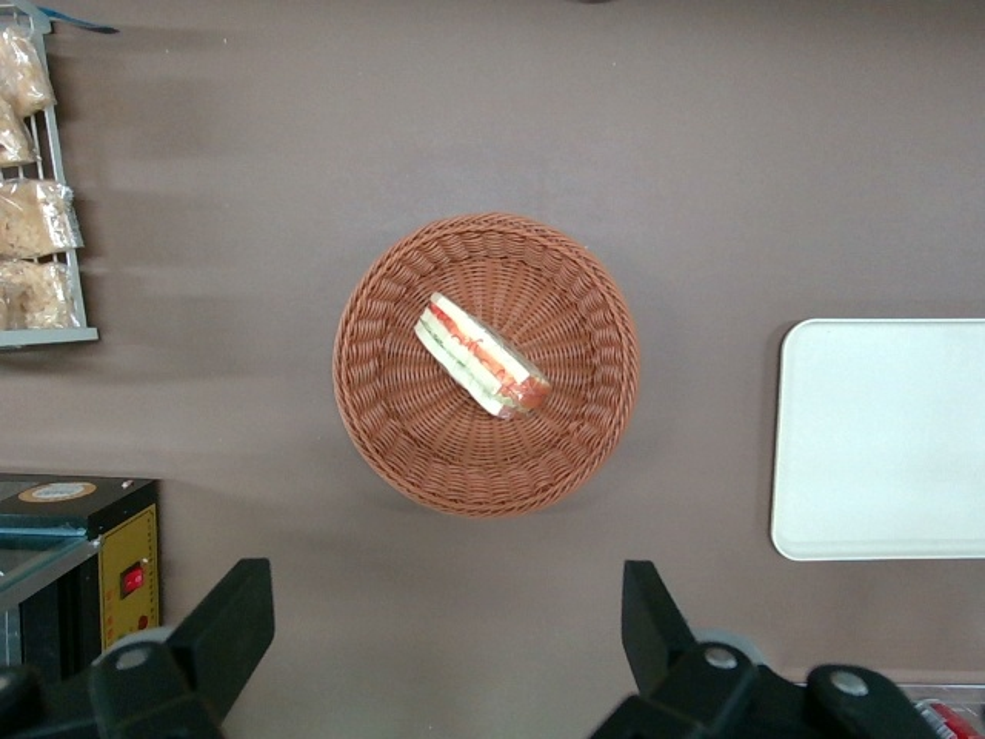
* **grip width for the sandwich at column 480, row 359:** 56 mm
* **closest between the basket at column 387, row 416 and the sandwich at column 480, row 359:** the sandwich
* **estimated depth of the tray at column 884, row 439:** 646 mm
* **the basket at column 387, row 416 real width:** 291 mm
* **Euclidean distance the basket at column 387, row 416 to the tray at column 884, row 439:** 536 mm
